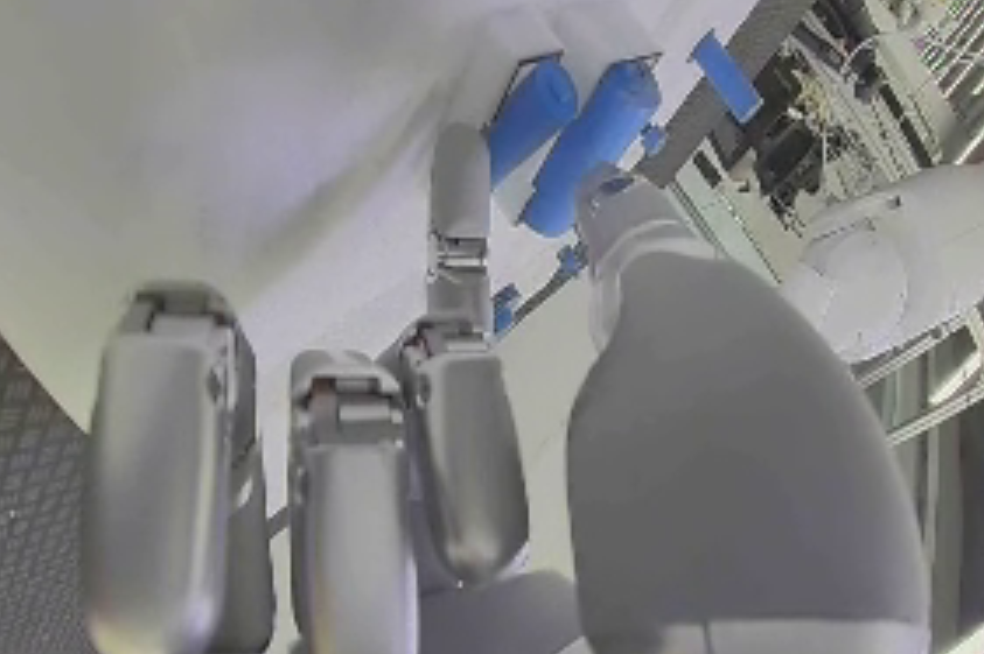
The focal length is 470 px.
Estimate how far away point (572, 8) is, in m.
0.131
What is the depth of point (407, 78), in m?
0.103
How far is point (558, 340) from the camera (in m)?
1.212
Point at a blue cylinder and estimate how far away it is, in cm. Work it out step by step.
Position in the image: (544, 99)
Endpoints: (491, 154), (570, 75)
Apparent span = √((570 − 491)² + (154 − 75)²) = 112 px
Real span ≈ 2.7 cm
Distance from the camera = focal length × real span ÷ apparent span = 470 × 2.7 ÷ 112 = 11.3 cm
